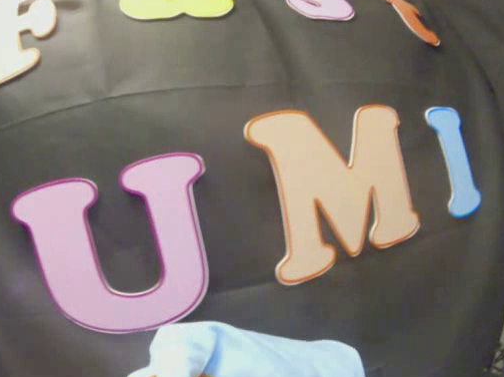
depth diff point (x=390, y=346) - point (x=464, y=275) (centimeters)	-9.3
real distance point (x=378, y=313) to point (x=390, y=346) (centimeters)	11.4
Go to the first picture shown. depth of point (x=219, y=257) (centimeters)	51.5
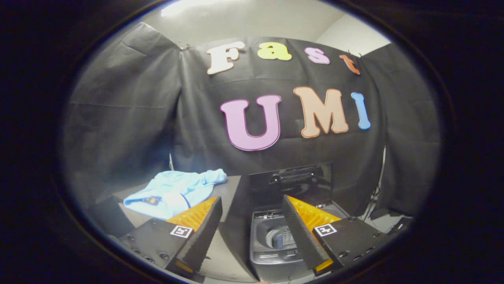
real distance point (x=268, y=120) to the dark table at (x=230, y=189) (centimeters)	46.1
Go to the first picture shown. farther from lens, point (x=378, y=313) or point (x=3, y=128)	point (x=378, y=313)
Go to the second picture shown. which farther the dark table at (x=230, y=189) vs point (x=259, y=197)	point (x=259, y=197)
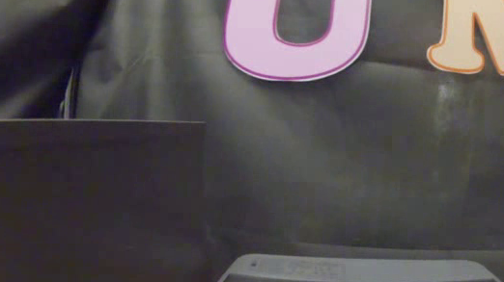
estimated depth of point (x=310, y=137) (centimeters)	52.9
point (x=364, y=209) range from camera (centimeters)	51.7
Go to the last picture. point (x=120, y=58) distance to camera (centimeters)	60.1
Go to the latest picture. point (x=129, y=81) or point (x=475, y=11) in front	point (x=475, y=11)
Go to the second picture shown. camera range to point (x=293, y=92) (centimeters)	66.5
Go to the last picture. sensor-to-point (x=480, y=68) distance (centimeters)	44.6
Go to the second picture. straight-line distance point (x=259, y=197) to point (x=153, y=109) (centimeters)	76.8
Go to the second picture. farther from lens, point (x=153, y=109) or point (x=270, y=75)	point (x=270, y=75)
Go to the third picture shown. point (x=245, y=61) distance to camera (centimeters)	54.5
